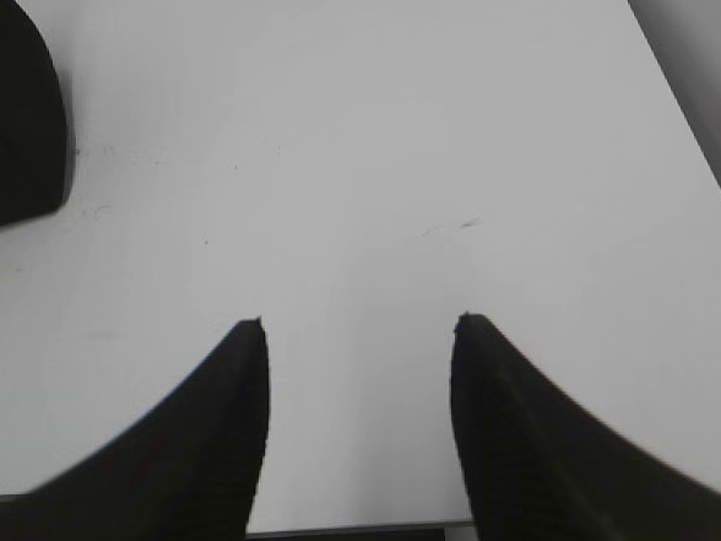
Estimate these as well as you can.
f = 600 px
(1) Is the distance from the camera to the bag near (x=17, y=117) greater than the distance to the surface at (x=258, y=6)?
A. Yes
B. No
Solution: B
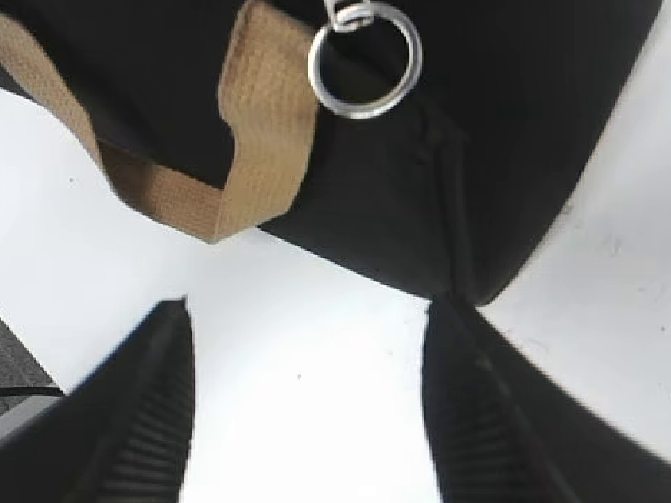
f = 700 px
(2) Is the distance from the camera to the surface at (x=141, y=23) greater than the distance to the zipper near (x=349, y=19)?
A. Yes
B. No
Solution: A
